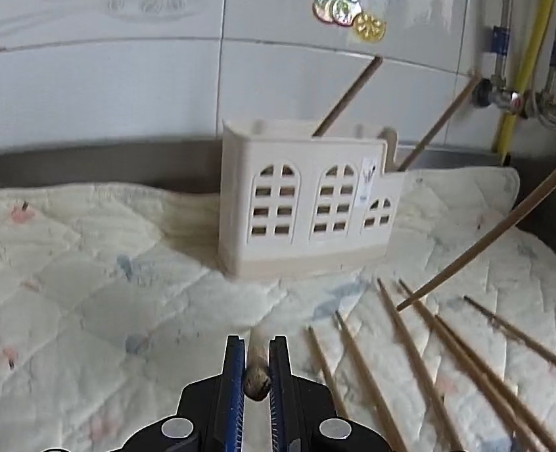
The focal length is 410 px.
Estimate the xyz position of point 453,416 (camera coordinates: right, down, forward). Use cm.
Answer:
(13.1, 13.8, 25.6)

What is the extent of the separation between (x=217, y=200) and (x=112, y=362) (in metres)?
0.203

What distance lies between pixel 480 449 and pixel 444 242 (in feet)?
1.087

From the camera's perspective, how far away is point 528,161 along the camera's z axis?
60.0 cm

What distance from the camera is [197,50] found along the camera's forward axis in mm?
397

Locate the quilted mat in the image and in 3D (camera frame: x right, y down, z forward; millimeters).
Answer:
(96, 295), at (-164, 62, 338)

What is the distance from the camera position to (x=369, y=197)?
0.404m

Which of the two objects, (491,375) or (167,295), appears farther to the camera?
(167,295)

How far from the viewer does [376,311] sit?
0.366m

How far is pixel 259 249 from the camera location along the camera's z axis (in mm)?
383

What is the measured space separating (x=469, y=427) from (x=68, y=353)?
0.307 meters

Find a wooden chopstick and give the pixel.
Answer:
(257, 383)

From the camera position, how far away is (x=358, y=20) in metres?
0.435

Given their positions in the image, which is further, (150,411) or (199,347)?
(199,347)

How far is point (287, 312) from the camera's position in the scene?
0.354m

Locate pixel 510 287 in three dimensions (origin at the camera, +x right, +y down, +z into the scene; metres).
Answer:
(0.280, 0.071, 0.427)

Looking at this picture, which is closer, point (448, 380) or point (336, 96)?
point (448, 380)

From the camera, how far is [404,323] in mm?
354

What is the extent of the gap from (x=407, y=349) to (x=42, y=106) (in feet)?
1.409

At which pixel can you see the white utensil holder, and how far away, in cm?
(311, 209), 38.1 cm
